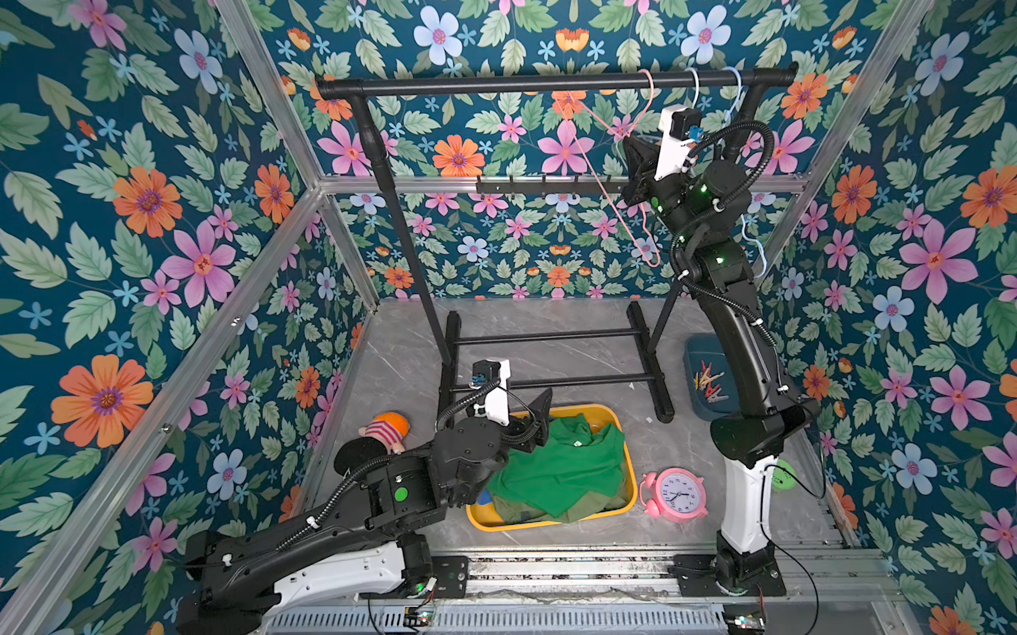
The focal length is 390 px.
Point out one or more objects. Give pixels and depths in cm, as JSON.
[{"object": "pink alarm clock", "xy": [666, 495], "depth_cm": 83.1}]
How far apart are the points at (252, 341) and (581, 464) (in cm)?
70.5
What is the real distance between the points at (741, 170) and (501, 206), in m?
0.641
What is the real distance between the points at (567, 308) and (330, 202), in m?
0.713
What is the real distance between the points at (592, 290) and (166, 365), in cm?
100.4
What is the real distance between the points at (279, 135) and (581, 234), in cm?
74.3
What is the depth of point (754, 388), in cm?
51.3
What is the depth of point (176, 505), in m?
0.609
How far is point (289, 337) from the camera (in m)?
0.883
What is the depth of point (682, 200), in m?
0.563
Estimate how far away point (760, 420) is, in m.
0.489
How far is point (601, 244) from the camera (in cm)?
111.3
